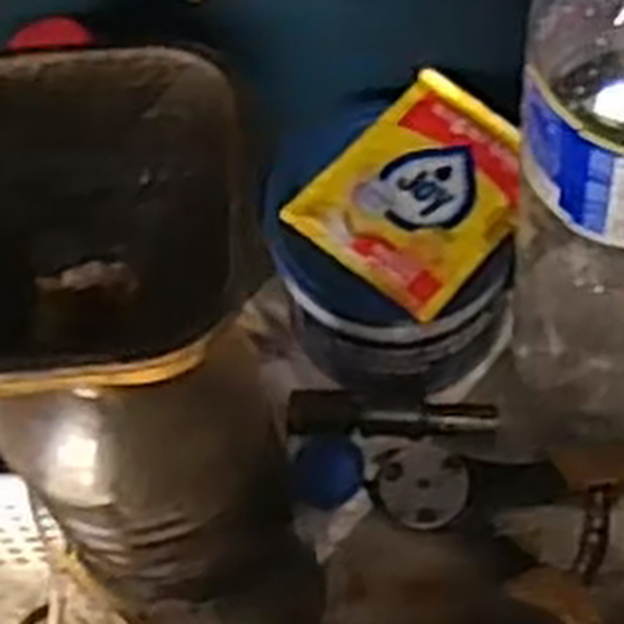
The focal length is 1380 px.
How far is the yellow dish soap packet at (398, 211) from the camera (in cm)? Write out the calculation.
Edges: (493, 111), (350, 272)
Physical span ≈ 9.1 cm
Span in pixels = √((493 - 350)² + (272 - 111)²) = 215 px
Depth = focal length · physical span / span in pixels = 1380 · 9.1 / 215 = 58.4 cm
